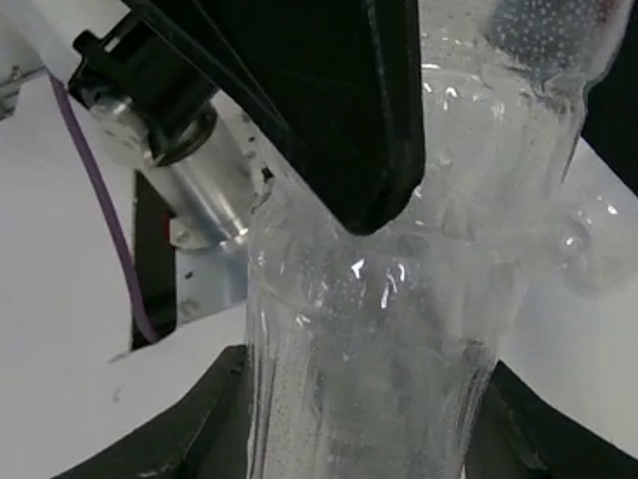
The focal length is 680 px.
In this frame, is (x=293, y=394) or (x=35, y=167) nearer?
(x=293, y=394)

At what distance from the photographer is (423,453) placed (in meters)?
0.138

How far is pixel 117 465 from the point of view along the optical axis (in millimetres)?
87

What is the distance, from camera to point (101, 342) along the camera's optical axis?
0.492 metres

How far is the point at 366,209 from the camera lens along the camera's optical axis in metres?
0.098

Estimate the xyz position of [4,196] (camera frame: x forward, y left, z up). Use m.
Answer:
(0.657, 0.293, 0.039)

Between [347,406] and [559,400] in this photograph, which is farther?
[559,400]

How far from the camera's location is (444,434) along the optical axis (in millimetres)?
138

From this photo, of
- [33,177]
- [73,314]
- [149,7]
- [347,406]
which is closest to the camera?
[149,7]

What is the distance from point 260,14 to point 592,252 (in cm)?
33.9

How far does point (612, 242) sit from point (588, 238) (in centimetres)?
1.4

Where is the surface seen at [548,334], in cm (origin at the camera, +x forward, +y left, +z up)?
(37.0, -12.8, -5.3)

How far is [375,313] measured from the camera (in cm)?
12.9

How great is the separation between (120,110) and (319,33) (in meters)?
0.324

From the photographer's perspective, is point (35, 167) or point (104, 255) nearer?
point (104, 255)

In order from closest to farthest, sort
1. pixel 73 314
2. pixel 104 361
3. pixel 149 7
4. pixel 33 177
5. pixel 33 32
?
1. pixel 149 7
2. pixel 33 32
3. pixel 104 361
4. pixel 73 314
5. pixel 33 177

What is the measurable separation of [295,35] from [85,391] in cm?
42.3

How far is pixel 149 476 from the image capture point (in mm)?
83

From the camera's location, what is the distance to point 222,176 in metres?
0.469

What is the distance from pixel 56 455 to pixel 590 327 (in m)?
0.339

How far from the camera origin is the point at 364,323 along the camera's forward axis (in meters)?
0.130

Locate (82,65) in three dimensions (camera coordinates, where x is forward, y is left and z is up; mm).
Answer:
(390, 131, 96)

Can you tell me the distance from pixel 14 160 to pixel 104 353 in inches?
11.87
